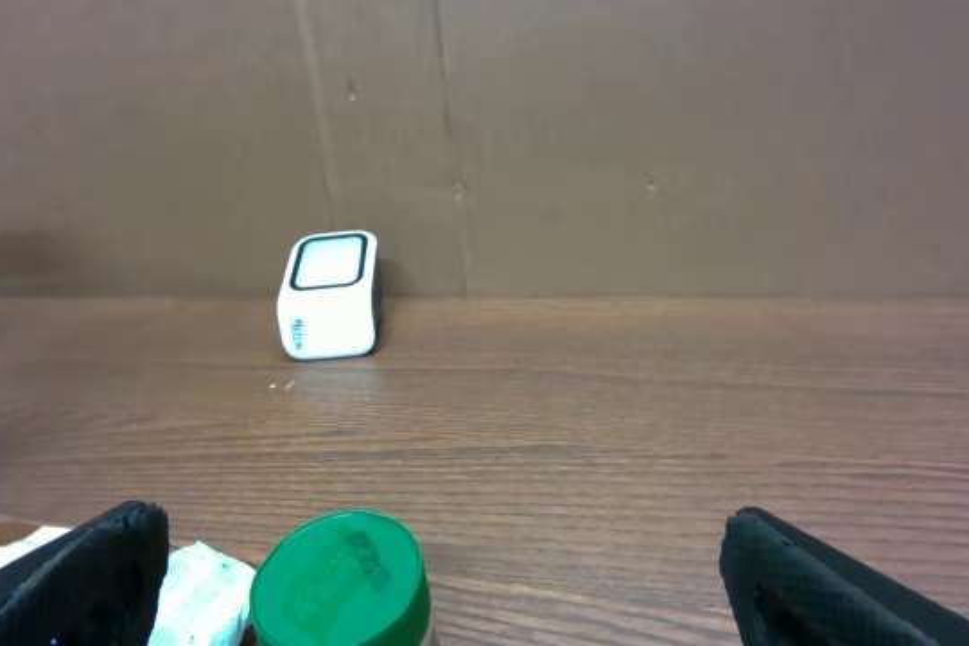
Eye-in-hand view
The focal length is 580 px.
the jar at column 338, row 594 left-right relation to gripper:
left
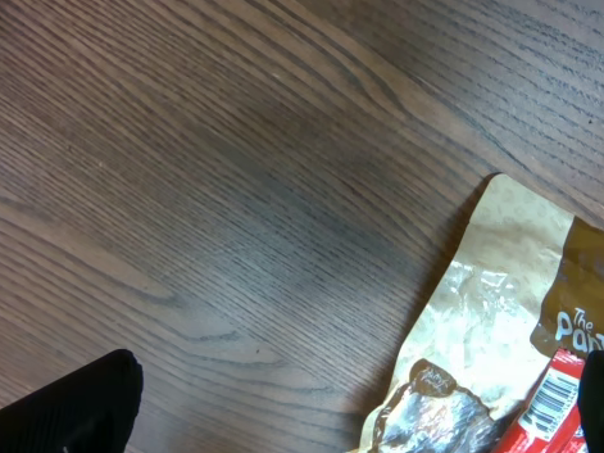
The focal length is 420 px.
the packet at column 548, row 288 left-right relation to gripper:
right
